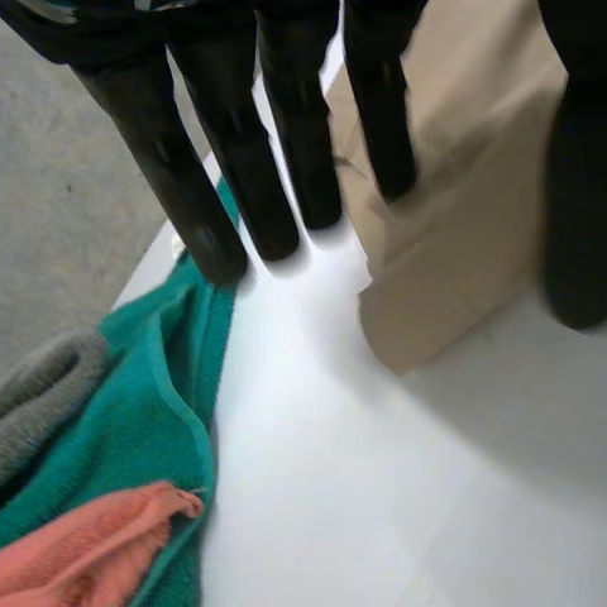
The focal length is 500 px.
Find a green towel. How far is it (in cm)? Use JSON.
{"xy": [139, 435], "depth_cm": 24.4}
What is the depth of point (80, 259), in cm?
55.6
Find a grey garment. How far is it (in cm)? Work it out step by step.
Pixel: (61, 373)
Endpoints: (2, 385), (50, 438)
Size in pixels = √((50 - 2)² + (438 - 385)²) = 72 px
Physical size ≈ 4.3 cm
Distance = focal length · physical size / size in pixels = 500 · 4.3 / 72 = 29.9 cm
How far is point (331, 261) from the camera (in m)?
0.26
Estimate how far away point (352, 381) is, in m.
0.21
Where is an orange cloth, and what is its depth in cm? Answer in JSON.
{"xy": [89, 559], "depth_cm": 19.0}
